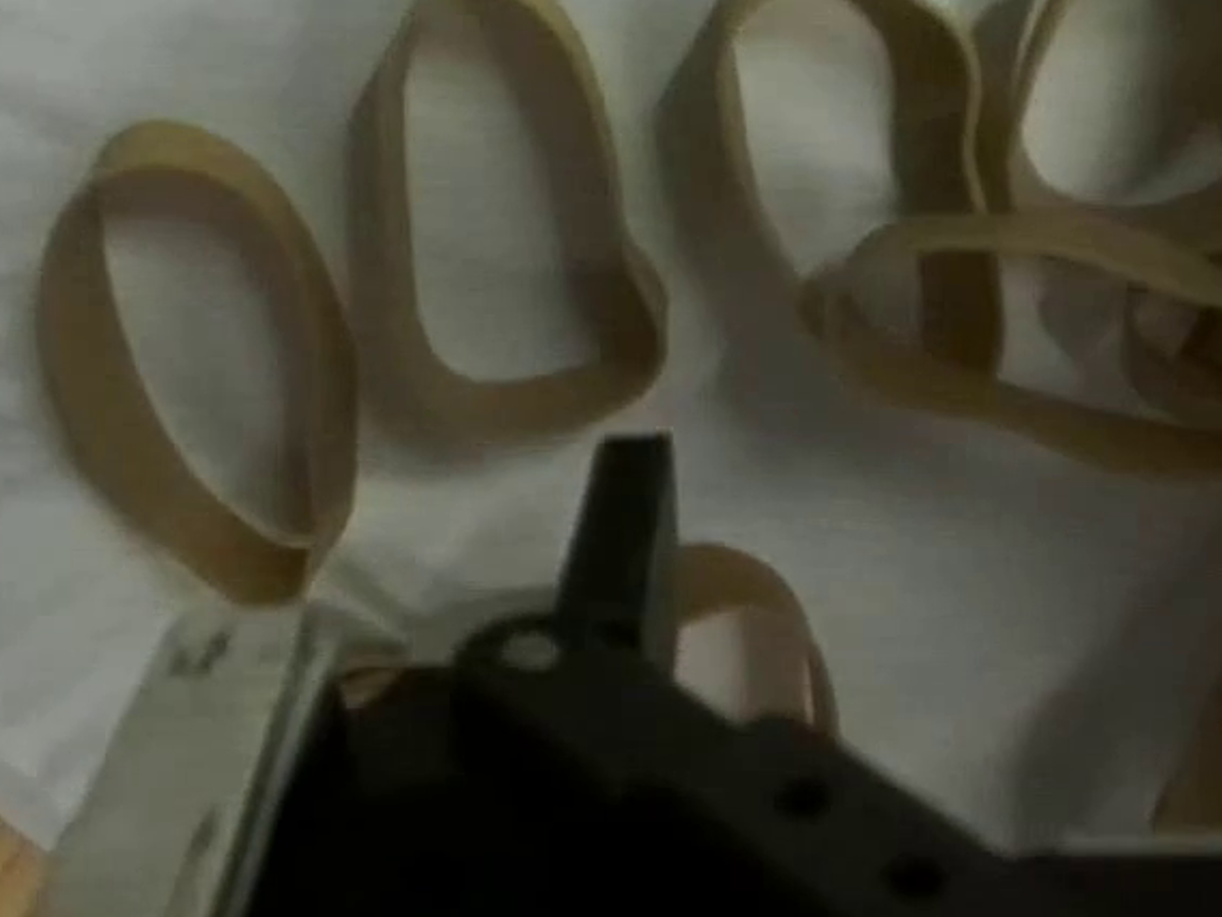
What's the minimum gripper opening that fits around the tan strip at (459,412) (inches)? 1.2
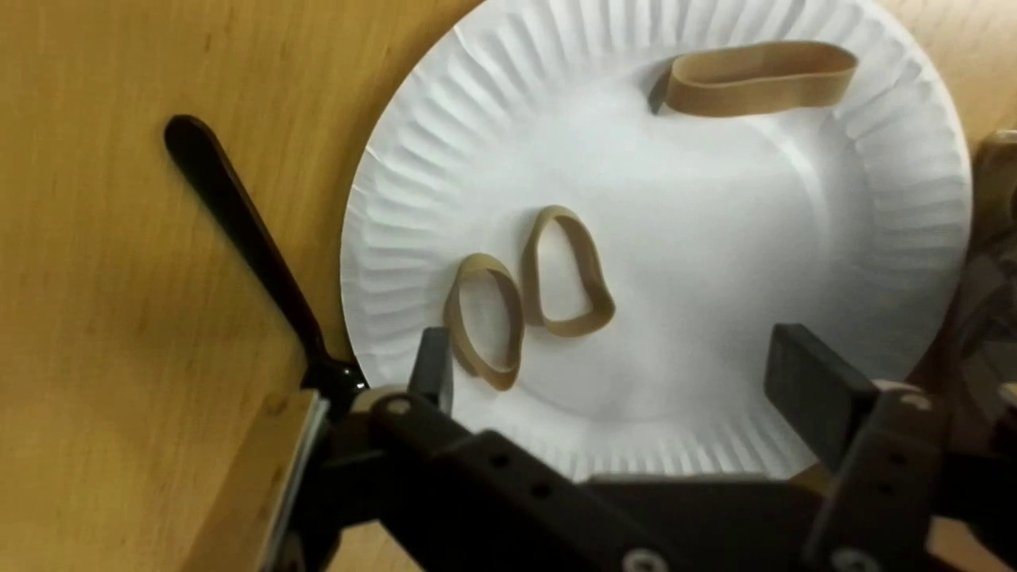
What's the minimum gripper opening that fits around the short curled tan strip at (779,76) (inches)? 0.9
